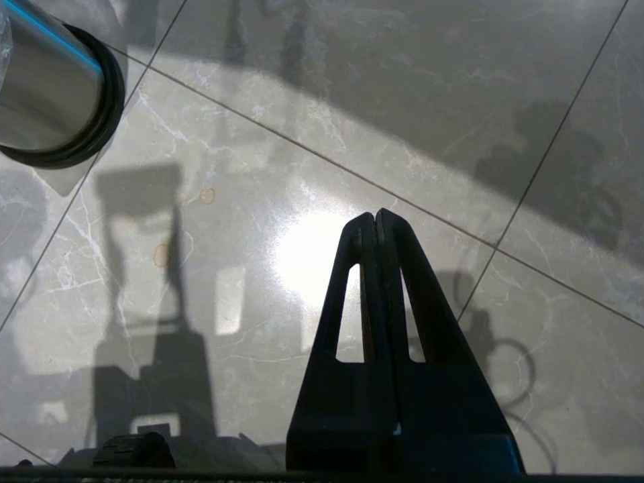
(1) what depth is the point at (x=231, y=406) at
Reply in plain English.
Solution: Depth: 62.6 centimeters.
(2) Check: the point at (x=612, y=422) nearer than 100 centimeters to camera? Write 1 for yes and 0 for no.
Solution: 1
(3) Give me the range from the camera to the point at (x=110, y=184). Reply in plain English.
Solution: 66.8 centimeters from the camera.
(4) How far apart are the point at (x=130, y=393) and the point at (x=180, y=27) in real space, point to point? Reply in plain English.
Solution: Around 55.8 centimeters, point to point.
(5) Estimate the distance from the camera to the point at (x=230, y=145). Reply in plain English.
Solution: 65.2 centimeters or so.
